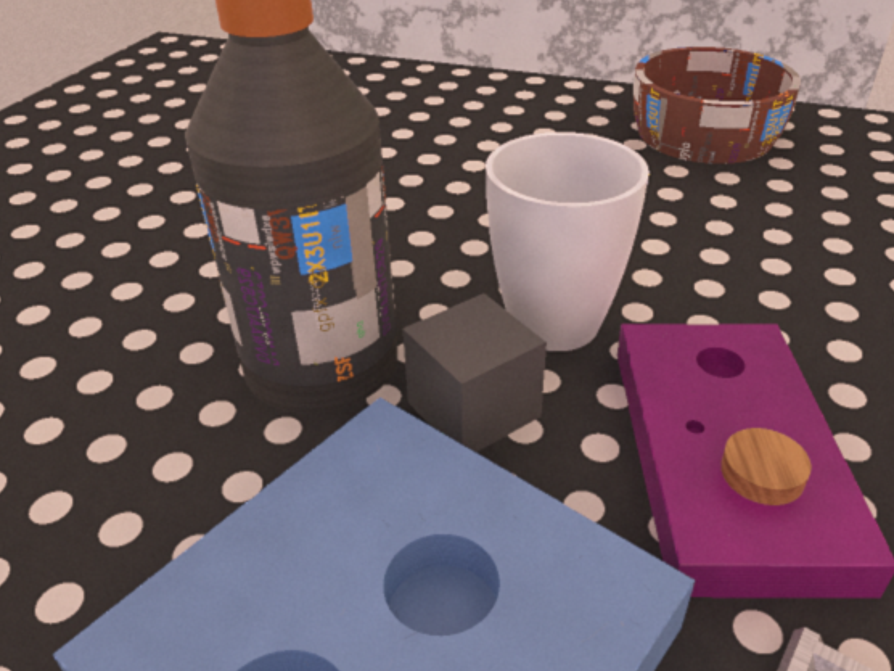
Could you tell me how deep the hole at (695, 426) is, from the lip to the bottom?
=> around 4 mm
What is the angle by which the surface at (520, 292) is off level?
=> around 79 degrees
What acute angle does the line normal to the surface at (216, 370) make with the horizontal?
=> around 90 degrees
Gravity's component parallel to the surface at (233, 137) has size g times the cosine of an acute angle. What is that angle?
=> around 34 degrees
